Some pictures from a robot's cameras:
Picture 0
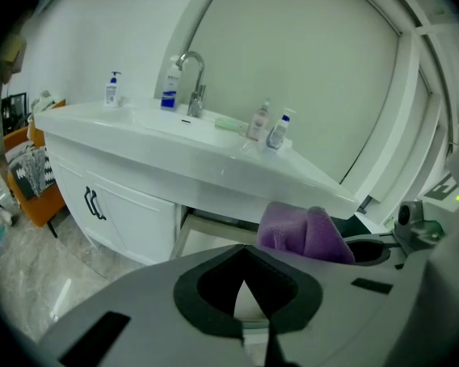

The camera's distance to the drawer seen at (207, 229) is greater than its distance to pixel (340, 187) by 113 mm.
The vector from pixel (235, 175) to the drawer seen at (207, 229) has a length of 231 mm.
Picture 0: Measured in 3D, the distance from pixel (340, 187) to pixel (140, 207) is 476 mm.
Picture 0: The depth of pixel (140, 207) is 261 mm.
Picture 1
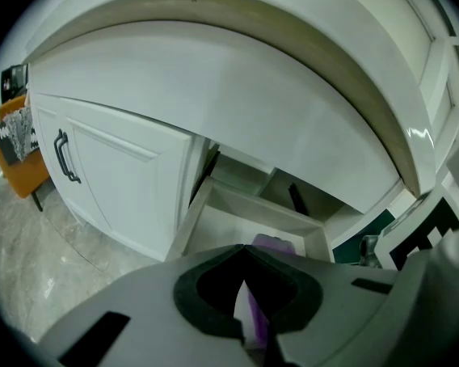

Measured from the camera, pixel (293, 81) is 68 mm away.
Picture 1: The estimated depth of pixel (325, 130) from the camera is 84 mm.
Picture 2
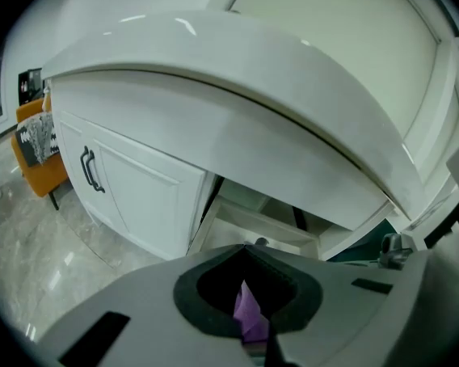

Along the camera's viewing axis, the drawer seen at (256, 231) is 252 mm out.
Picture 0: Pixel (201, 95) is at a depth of 433 mm.
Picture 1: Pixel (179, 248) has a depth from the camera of 108 mm.
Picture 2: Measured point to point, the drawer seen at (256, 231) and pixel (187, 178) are 184 mm apart.
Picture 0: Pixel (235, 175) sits 160 mm from the camera.
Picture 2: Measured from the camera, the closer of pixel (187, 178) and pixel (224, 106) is pixel (224, 106).
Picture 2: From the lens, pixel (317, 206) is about 145 mm away.
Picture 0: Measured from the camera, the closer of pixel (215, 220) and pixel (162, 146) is pixel (162, 146).
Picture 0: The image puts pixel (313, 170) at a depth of 311 mm.
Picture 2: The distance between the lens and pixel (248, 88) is 65 mm.
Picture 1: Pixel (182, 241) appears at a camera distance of 114 mm.
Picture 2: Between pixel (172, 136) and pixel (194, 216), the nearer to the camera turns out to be pixel (172, 136).
